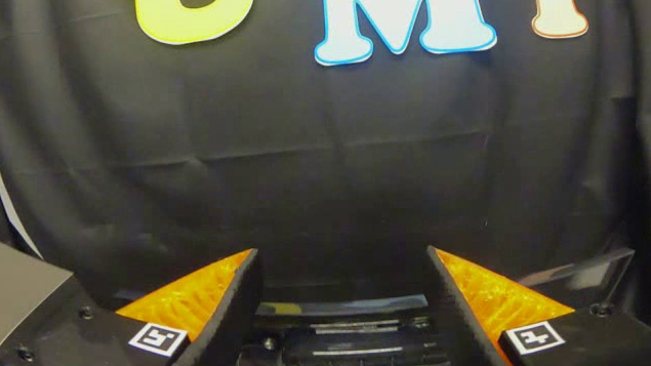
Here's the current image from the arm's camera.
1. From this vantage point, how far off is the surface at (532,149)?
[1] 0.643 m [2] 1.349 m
[1]
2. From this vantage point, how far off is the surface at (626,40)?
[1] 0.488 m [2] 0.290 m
[1]
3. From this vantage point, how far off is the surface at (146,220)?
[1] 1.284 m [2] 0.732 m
[2]
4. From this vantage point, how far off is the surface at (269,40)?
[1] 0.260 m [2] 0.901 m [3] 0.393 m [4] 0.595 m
[4]
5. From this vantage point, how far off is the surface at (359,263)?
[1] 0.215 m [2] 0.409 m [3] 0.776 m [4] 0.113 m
[3]
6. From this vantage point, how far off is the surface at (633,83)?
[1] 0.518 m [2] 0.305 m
[1]
